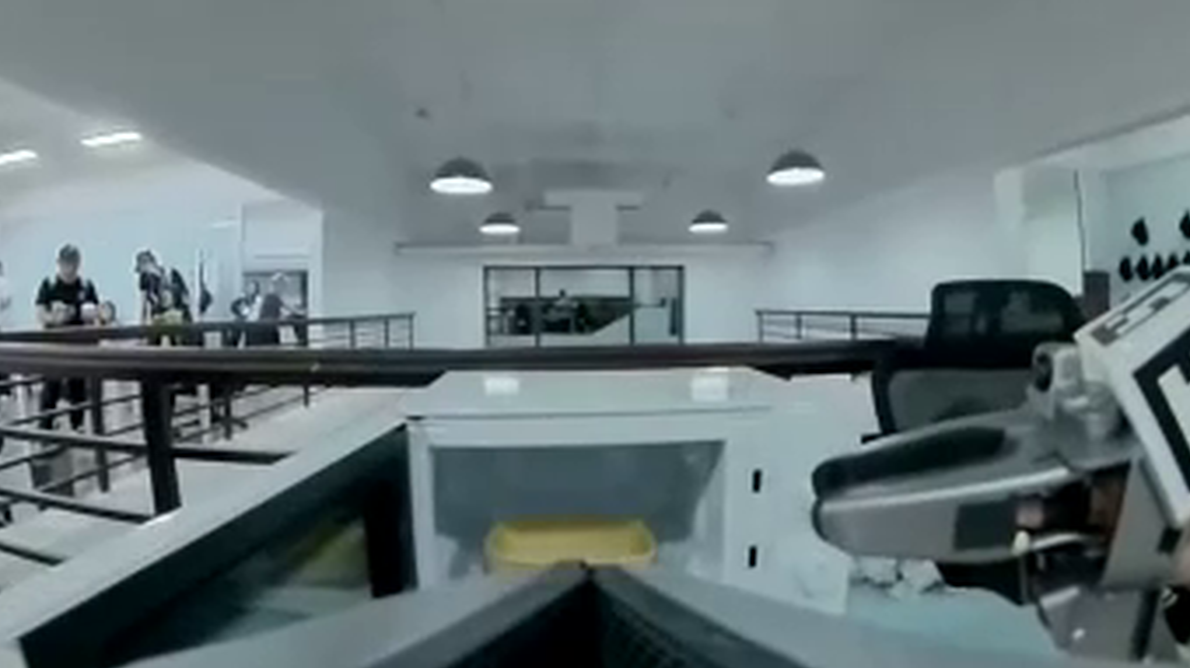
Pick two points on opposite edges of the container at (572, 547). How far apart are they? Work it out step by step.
Actual span ≈ 18.5 cm
Edges: (488, 545), (656, 545)
Apparent span = 656 − 488 = 168 px
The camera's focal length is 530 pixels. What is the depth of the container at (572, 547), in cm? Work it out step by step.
Distance from the camera = focal length × actual span / apparent span = 530 × 18.5 / 168 = 58.4 cm
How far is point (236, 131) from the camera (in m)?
3.00
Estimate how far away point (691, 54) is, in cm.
429.2
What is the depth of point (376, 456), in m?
0.38
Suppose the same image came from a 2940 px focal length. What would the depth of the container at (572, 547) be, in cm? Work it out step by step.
Distance from the camera = focal length × actual span / apparent span = 2940 × 18.5 / 168 = 323.8 cm
